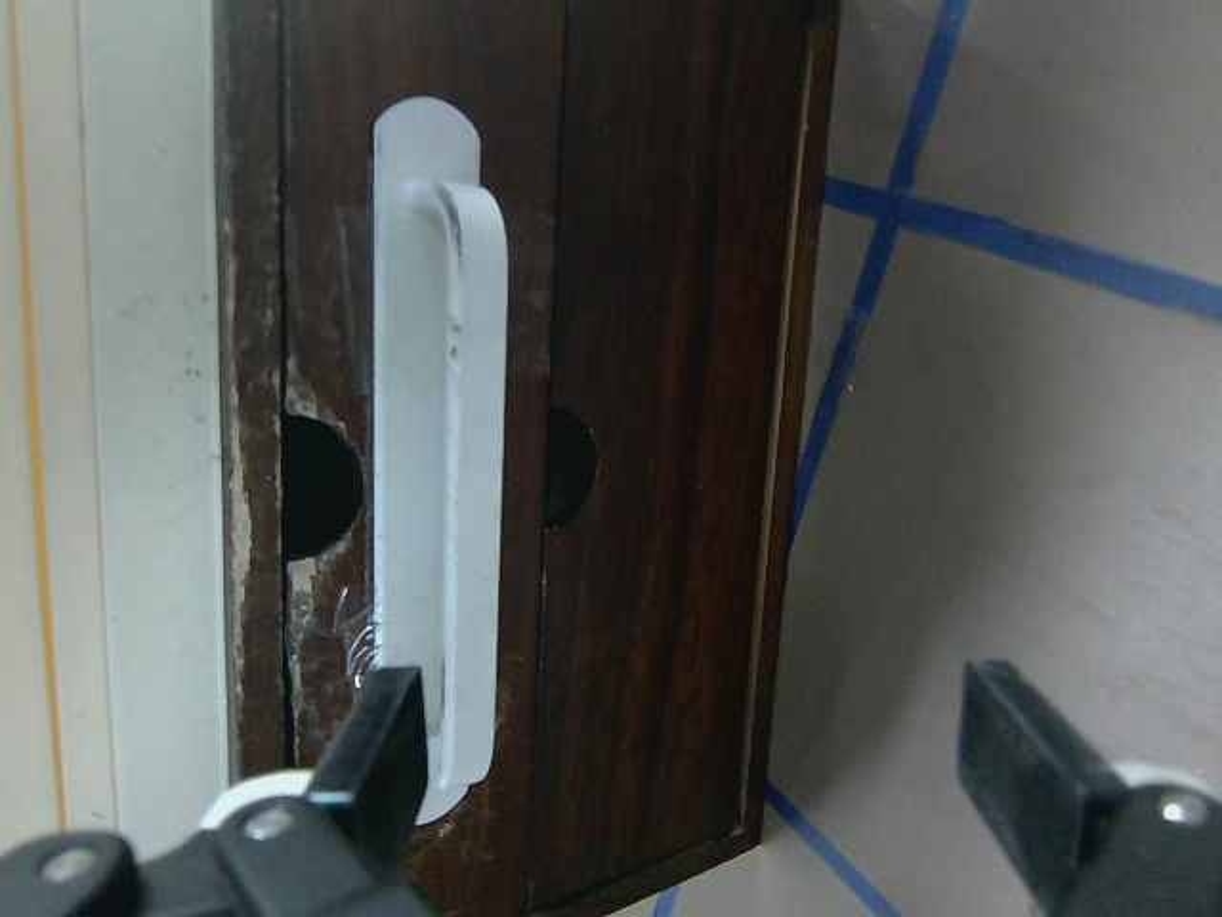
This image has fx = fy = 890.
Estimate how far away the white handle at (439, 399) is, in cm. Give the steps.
Physical size ≈ 19.9 cm
Opposite edges: (435, 816), (442, 102)
Size in pixels = sqrt((442 - 435)^2 + (816 - 102)^2) = 714 px
Distance from the camera = focal length * physical size / size in pixels = 890 * 19.9 / 714 = 24.8 cm
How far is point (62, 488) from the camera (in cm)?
20.4
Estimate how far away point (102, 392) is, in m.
0.205
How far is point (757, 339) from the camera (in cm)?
31.7
